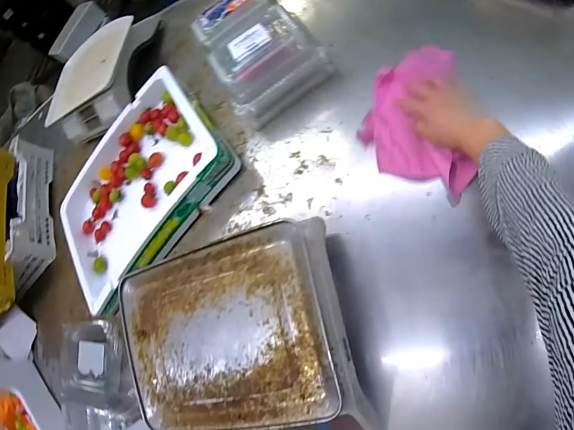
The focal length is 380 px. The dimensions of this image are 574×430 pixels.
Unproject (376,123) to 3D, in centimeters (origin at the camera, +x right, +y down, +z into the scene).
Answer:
(12.3, -13.2, 52.5)

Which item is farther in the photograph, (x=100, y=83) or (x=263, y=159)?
(x=100, y=83)

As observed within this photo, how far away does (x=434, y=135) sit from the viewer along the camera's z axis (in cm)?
47.0

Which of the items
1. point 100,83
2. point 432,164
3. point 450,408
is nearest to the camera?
point 450,408

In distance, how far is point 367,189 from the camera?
0.544 m

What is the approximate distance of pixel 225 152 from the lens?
1.949ft

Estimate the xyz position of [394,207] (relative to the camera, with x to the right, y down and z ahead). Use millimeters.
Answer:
(151, -11, 520)

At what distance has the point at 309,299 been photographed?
1.399 feet

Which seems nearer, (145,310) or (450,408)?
(450,408)

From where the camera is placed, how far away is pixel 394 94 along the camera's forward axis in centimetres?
53.9

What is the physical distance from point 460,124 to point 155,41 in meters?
0.860

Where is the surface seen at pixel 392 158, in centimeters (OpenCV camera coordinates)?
(14.5, -8.1, 51.5)

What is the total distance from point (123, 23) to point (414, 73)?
69.4 cm

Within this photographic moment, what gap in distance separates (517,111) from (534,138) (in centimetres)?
5.4

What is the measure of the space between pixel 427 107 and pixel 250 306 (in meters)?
0.350

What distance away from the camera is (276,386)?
42.6 centimetres

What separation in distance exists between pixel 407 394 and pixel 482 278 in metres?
0.190

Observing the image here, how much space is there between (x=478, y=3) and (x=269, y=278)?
58.7 centimetres

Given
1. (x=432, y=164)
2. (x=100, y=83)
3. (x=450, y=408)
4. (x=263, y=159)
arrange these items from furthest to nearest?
1. (x=100, y=83)
2. (x=263, y=159)
3. (x=432, y=164)
4. (x=450, y=408)

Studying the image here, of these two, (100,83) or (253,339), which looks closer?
(253,339)

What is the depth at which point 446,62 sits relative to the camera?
21.00 inches

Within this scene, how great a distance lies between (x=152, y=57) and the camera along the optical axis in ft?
2.977

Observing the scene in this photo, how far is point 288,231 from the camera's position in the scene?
0.454m
